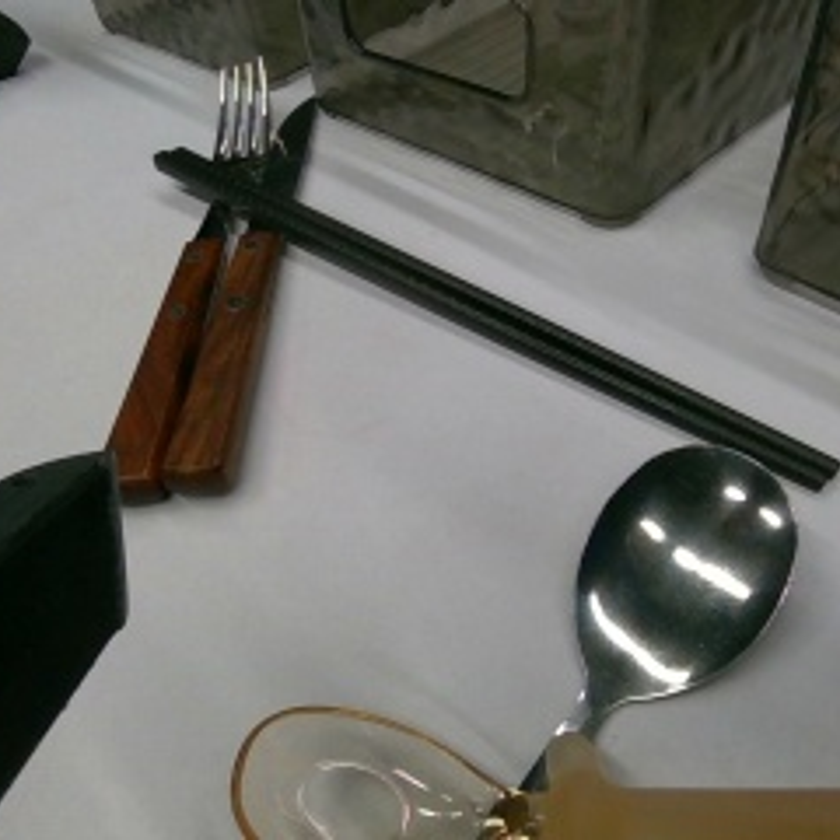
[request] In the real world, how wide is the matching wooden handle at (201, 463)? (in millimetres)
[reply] 15 mm wide.
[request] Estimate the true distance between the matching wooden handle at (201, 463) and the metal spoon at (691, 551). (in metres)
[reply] Straight line: 0.105 m.
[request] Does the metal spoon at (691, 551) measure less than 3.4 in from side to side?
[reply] Yes.
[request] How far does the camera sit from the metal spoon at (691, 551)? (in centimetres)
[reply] 14.2 cm, roughly.
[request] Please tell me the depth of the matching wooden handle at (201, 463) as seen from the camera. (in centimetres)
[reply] Somewhere near 17.2 cm.
